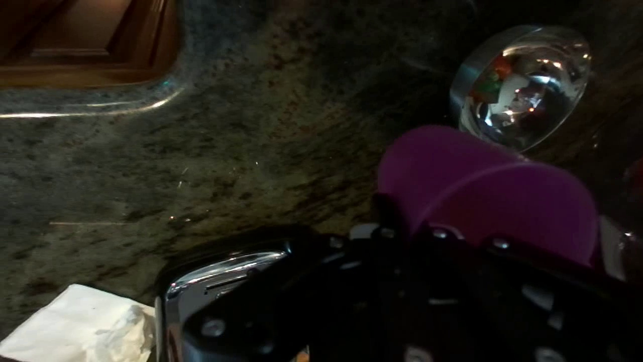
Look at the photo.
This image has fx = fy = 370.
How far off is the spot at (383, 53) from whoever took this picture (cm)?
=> 31.9 centimeters
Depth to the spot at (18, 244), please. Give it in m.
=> 0.346 meters
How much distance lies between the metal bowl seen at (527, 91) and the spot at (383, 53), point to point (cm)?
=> 13.7 centimeters
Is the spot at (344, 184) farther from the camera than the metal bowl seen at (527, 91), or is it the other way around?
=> the spot at (344, 184)
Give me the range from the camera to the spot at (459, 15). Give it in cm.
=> 31.5 centimeters
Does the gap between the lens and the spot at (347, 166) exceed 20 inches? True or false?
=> false
